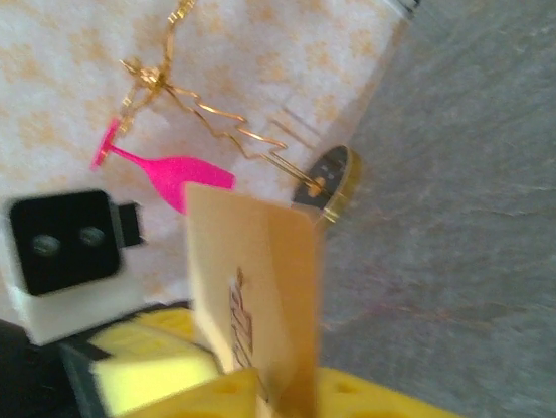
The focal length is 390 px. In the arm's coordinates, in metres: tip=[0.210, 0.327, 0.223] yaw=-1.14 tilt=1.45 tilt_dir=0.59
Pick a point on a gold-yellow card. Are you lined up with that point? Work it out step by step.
Gold-yellow card: pixel (253, 249)
Where the gripper would land if lowered straight down: (289, 386)
Gap right in the picture ≈ 0.019 m, after correcting for the viewing angle (in raw pixels, the point is left of the landing spot)
Gap up in the picture ≈ 0.017 m
Picture right, in the arm's axes = (cos(yaw), sin(yaw)) = (cos(-1.14), sin(-1.14)) = (0.418, -0.909)
Picture up, in the arm's axes = (-sin(yaw), cos(yaw)) = (0.909, 0.418)
Move = gap right · picture right + gap up · picture up = 0.019 · (0.418, -0.909) + 0.017 · (0.909, 0.418) = (0.023, -0.010) m
Target = tip + move = (0.210, 0.327) + (0.023, -0.010) = (0.233, 0.317) m
Distance to move = √(0.023² + (-0.010)²) = 0.025 m
Lined up (within 0.02 m)? 0.025 ≥ 0.02, so no
